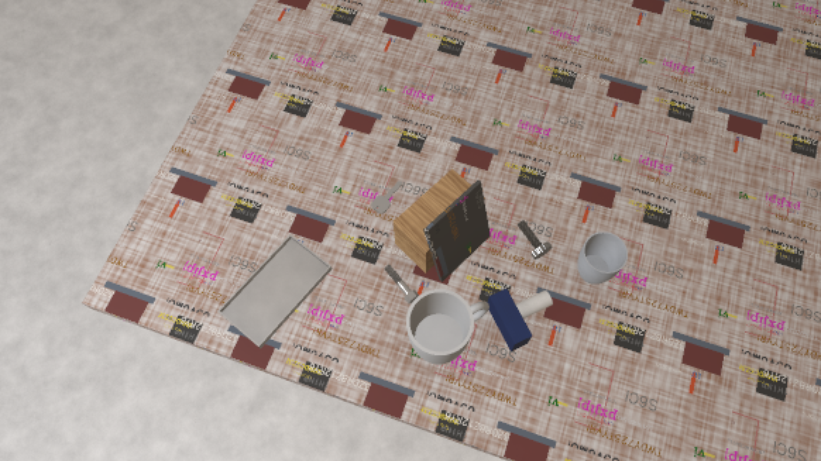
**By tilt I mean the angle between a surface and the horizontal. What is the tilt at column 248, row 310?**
about 0°

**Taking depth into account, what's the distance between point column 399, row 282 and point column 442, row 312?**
about 66 millimetres

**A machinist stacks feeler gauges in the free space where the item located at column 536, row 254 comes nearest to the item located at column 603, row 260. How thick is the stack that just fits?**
about 36 millimetres

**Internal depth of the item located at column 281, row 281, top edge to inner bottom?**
about 9 millimetres

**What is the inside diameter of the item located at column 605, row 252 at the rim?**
about 51 millimetres

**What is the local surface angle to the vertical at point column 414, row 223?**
about 90°

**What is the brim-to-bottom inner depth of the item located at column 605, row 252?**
about 62 millimetres

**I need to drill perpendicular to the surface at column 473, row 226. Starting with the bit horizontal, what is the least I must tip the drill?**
about 14°

